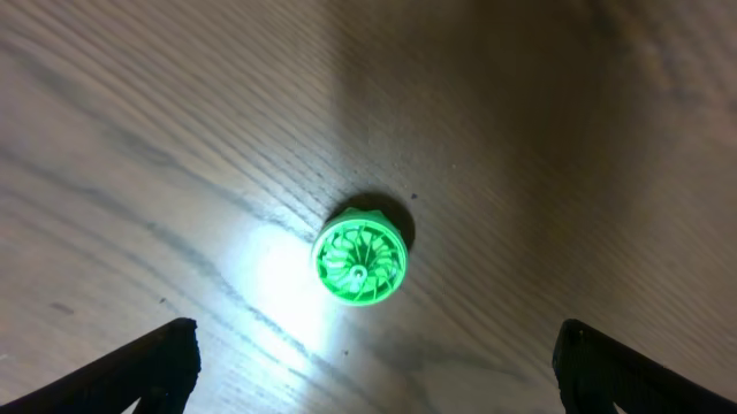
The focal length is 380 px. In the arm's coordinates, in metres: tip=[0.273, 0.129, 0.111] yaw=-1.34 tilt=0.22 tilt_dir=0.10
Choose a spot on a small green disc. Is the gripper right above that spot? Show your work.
Small green disc: at (359, 248)
Going straight down, the gripper lands at: (363, 226)
Offset right in the picture ≈ -0.002 m
Offset up in the picture ≈ -0.012 m
Picture right, in the arm's axes = (cos(yaw), sin(yaw)) = (cos(-1.34), sin(-1.34)) = (0.229, -0.973)
Picture up, in the arm's axes = (-sin(yaw), cos(yaw)) = (0.973, 0.229)
Move = offset right × picture right + offset up × picture up = -0.002 × (0.229, -0.973) + (-0.012) × (0.973, 0.229) = (-0.012, -0.001) m
Target = tip + move = (0.273, 0.129) + (-0.012, -0.001) = (0.261, 0.128) m
Length of the move = √((-0.012)² + (-0.001)²) = 0.012 m
Lined up (within 0.02 m)? 0.012 < 0.02, so yes
